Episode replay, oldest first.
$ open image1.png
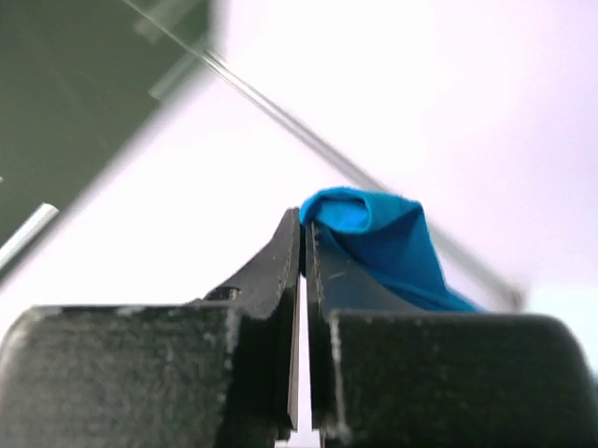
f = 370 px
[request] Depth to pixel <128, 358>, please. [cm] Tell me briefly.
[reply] Estimated at 3.5 cm.
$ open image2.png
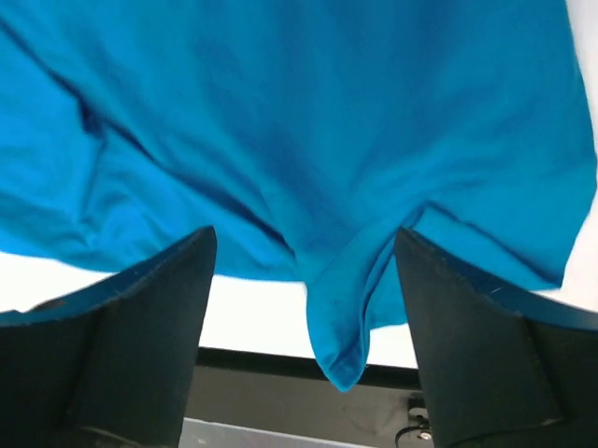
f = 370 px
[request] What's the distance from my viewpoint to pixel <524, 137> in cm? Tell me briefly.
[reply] It's 18.2 cm away.
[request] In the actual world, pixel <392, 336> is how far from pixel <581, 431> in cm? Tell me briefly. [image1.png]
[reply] Around 1.8 cm.
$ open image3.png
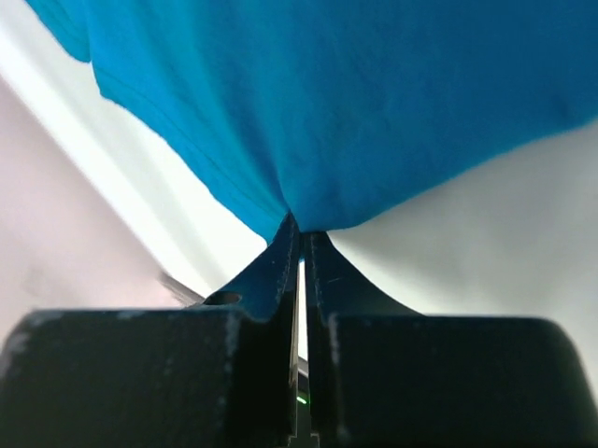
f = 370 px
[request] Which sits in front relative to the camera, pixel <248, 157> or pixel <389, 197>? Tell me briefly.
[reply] pixel <389, 197>
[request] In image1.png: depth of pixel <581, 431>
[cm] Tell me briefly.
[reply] Somewhere near 3.3 cm.
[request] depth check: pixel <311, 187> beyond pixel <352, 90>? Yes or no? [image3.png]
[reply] Yes
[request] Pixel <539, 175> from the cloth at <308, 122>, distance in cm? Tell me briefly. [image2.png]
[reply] About 12.7 cm apart.
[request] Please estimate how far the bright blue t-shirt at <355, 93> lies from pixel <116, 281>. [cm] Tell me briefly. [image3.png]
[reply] The distance is about 49.0 cm.
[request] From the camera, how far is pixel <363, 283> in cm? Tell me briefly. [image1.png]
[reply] I'd say 8.4 cm.
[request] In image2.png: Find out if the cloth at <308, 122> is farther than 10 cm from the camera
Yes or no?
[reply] Yes
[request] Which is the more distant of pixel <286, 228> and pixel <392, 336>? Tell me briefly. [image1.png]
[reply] The more distant is pixel <286, 228>.
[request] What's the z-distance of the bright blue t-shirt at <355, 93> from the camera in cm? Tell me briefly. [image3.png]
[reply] 10.3 cm or so.
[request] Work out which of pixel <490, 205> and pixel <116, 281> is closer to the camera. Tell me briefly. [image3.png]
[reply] Pixel <490, 205> sits closer.
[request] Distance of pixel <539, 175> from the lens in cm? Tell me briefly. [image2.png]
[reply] Around 19.2 cm.
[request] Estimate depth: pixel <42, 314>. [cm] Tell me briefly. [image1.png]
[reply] Its depth is about 3.7 cm.
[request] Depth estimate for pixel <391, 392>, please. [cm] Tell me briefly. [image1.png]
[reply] Its depth is about 3.4 cm.
